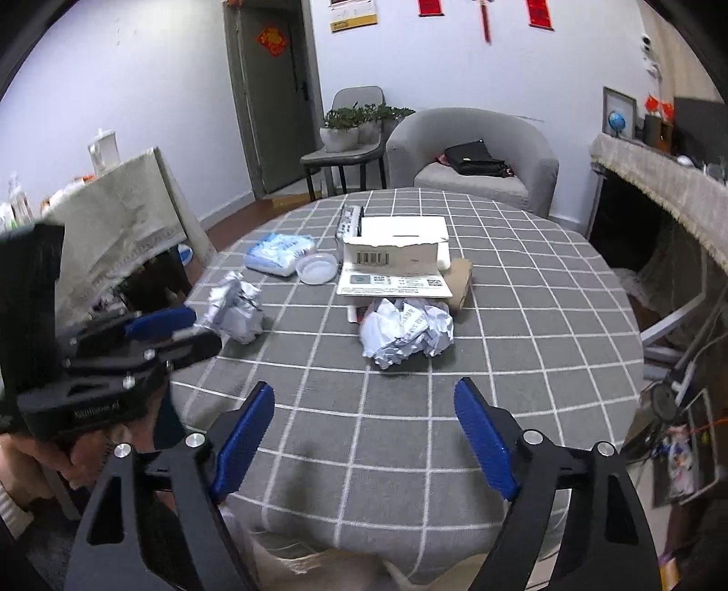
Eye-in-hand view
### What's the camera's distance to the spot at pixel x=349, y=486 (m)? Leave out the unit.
0.121

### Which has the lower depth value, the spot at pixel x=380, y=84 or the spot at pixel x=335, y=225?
spot at pixel x=335, y=225

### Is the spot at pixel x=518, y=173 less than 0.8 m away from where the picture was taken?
Nope.

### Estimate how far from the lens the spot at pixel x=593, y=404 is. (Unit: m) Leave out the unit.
0.129

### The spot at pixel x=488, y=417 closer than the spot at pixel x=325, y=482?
Yep.

